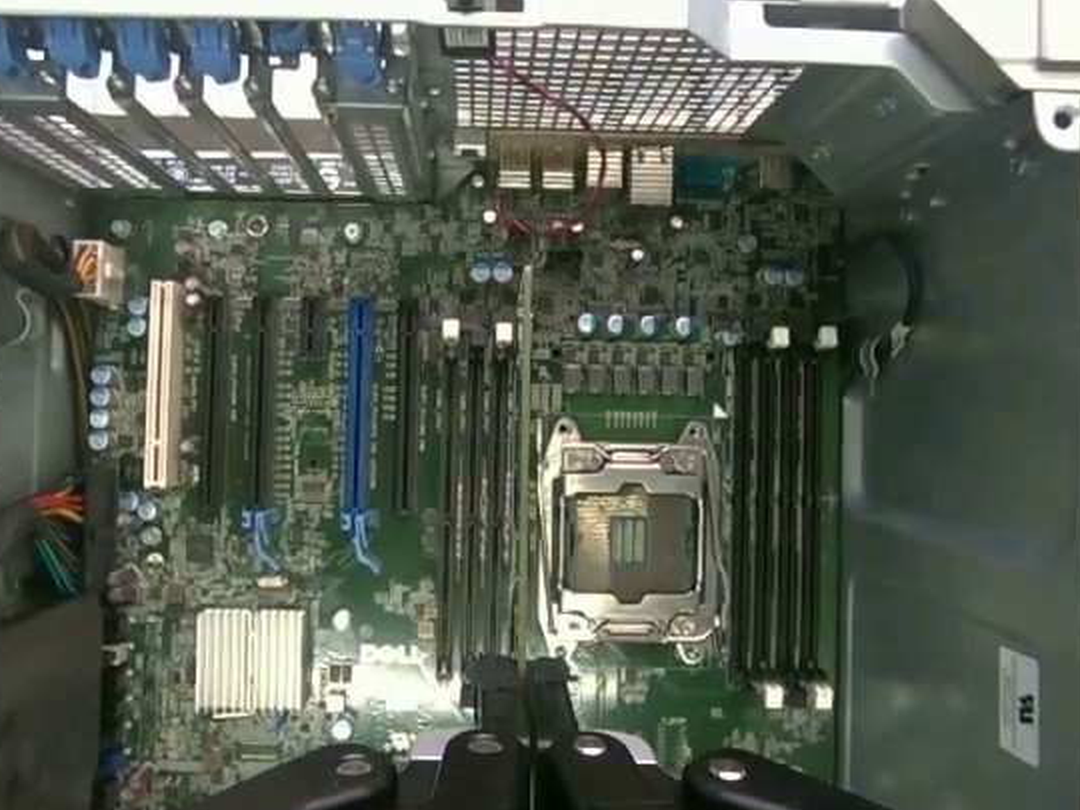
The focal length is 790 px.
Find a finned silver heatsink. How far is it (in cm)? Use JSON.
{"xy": [249, 649], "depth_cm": 32.6}
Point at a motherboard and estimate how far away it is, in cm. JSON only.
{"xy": [417, 441], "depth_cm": 33.5}
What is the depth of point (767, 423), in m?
0.33
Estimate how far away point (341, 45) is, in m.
0.22
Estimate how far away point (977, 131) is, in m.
0.22
